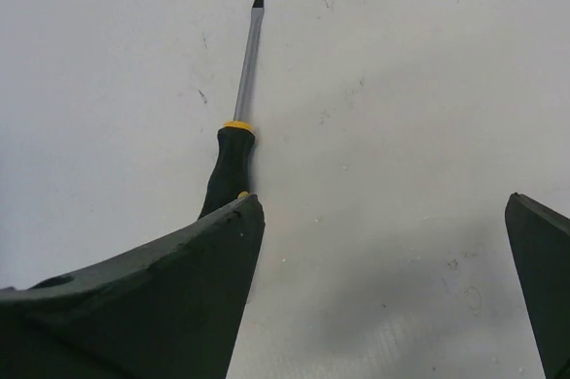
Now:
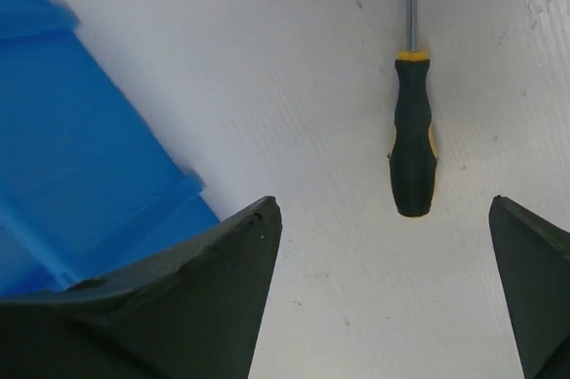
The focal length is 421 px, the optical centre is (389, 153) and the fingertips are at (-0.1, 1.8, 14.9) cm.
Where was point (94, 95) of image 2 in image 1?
out of view
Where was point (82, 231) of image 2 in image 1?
out of view
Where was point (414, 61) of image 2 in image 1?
[233, 127]
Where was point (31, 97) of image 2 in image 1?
out of view
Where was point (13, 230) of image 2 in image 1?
out of view
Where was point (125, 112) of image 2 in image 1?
out of view
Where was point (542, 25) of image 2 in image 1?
[358, 104]
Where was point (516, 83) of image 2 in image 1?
[338, 156]
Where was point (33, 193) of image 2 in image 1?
out of view
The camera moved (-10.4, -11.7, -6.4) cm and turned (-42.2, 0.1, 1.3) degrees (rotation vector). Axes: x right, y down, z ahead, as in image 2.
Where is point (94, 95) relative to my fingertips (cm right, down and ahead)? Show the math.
Match in image 1: out of view, so can't triangulate
Estimated depth ≈ 27.2 cm
Right of the camera ≈ -19.3 cm
Down from the camera ≈ -3.8 cm
Offset = (right, down, depth) - fingertips = (-19.3, -3.8, 27.2) - (-0.1, 1.8, 14.9) = (-19.2, -5.6, 12.3) cm
Is that point where the fingertips would close? no
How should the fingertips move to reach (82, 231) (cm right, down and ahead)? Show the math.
Match in image 1: out of view, so can't triangulate
Estimated depth ≈ 22.6 cm
Right of the camera ≈ -16.7 cm
Down from the camera ≈ 4.3 cm
Offset = (right, down, depth) - fingertips = (-16.7, 4.3, 22.6) - (-0.1, 1.8, 14.9) = (-16.6, 2.5, 7.7) cm
Is that point where the fingertips would close? no
